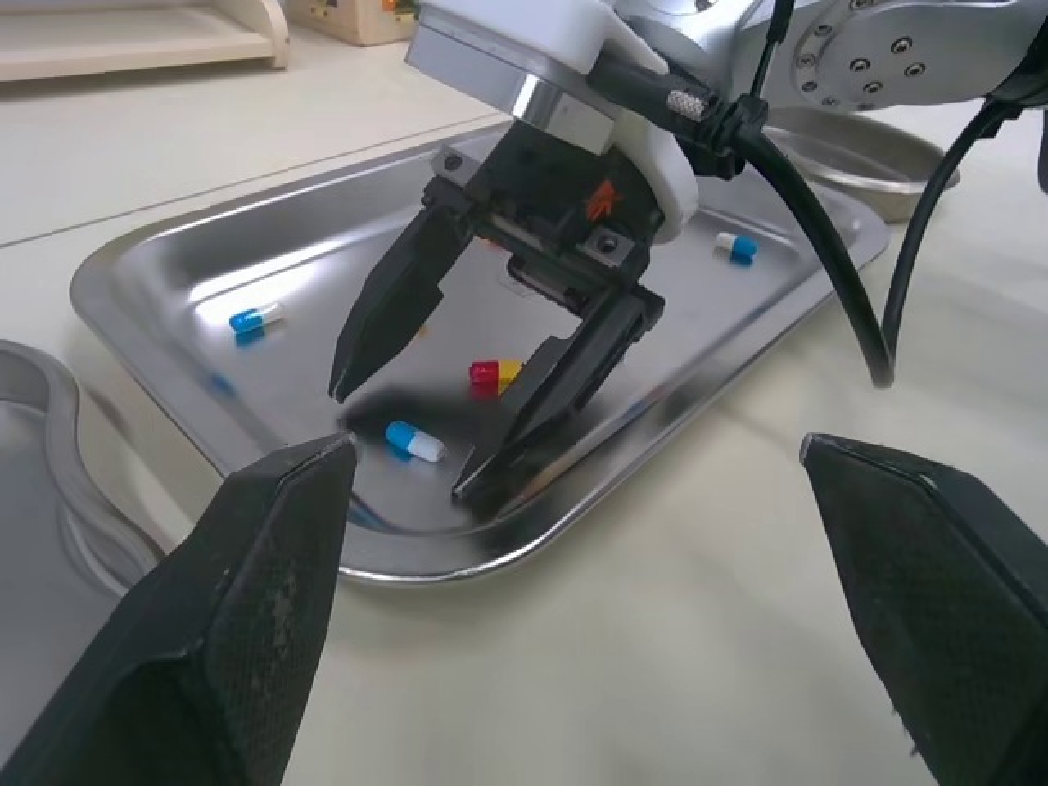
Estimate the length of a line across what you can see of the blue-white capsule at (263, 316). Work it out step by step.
Physical size ~ 1.9 cm
Edges: (232, 326), (282, 310)
Apparent size = sqrt((282 - 232)**2 + (326 - 310)**2) = 52 px
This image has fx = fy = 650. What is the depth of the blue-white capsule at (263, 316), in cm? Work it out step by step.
Depth = focal length * physical size / apparent size = 650 * 1.9 / 52 = 23.8 cm
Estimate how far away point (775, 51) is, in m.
0.199
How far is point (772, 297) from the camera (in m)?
0.285
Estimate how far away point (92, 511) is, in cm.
14.8
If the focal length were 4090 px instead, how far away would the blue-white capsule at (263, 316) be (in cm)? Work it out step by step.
Depth = focal length * physical size / apparent size = 4090 * 1.9 / 52 = 149.4 cm
